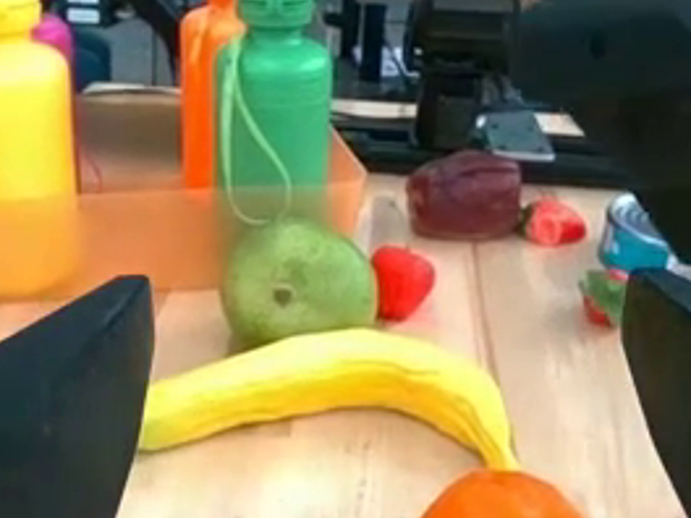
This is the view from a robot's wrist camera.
In reality, the green pear is 7.7 cm wide.
The strawberry seen at [404, 273] and the green pear seen at [299, 286] sit about 8.9 cm from each other.
Measured from the camera, the farther of the strawberry seen at [404, 273] and the banana is the strawberry.
From the lens, the green pear is about 42.0 cm away.
